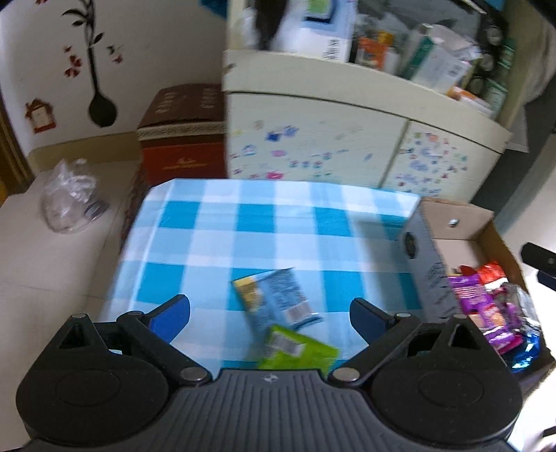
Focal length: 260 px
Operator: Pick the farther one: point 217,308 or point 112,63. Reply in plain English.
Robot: Of point 217,308 and point 112,63, the more distant from the viewpoint is point 112,63.
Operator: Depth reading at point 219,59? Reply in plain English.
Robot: Measured from the camera, point 219,59 is 623 millimeters away.
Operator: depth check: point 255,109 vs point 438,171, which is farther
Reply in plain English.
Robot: Of point 255,109 and point 438,171, the more remote from the camera is point 438,171.
